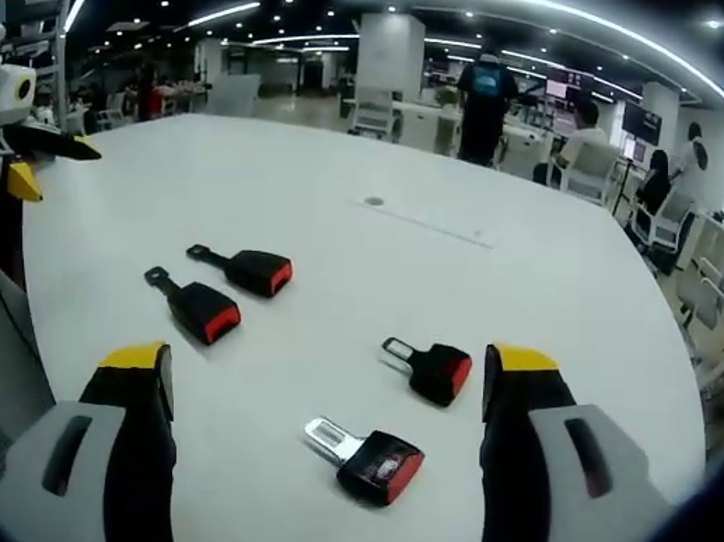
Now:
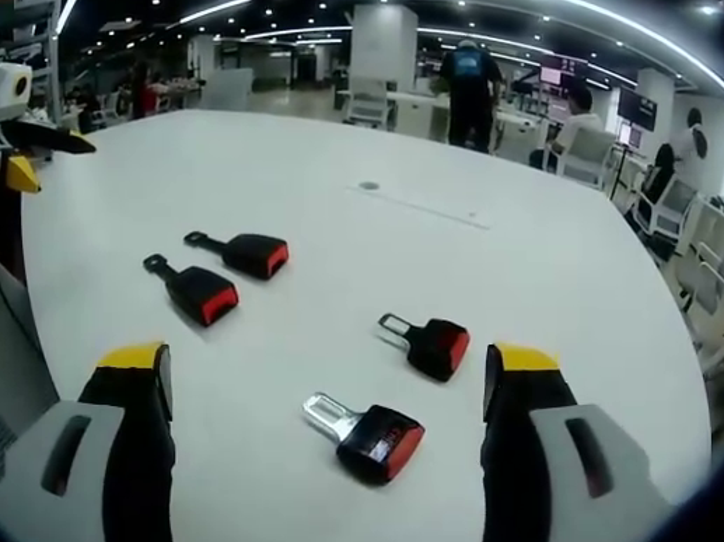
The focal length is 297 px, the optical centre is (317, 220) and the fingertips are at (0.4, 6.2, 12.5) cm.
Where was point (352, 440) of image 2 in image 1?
[353, 463]
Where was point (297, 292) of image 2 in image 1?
[301, 310]
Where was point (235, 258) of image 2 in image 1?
[238, 274]
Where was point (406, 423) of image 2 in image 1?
[407, 449]
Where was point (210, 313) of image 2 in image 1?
[212, 331]
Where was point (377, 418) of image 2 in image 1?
[378, 443]
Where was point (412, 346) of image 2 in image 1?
[414, 371]
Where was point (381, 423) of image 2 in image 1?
[382, 448]
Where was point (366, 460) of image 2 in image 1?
[366, 484]
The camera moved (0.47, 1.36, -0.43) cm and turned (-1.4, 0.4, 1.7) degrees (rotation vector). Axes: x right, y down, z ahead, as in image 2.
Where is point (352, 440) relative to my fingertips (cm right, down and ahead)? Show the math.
In image 1: (353, 463)
Lens distortion: too large to triangulate
Estimated depth ≈ 15.1 cm
Right of the camera ≈ 2.2 cm
Down from the camera ≈ 14.1 cm
From the fingertips = (right, down, depth) - fingertips = (2.2, 14.1, 15.1) - (0.4, 6.2, 12.5) = (1.8, 7.9, 2.6) cm
Between the fingers? no
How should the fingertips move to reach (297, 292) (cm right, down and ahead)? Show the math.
In image 1: (301, 310)
Lens distortion: too large to triangulate
Estimated depth ≈ 33.0 cm
Right of the camera = (x - centre x) * depth / focal length = (297 - 317) * 33.0 / 297 = -2.2 cm
Down from the camera = (y - centre y) * depth / focal length = (292 - 220) * 33.0 / 297 = 8.0 cm
From the fingertips = (right, down, depth) - fingertips = (-2.2, 8.0, 33.0) - (0.4, 6.2, 12.5) = (-2.6, 1.8, 20.5) cm
Between the fingers? no
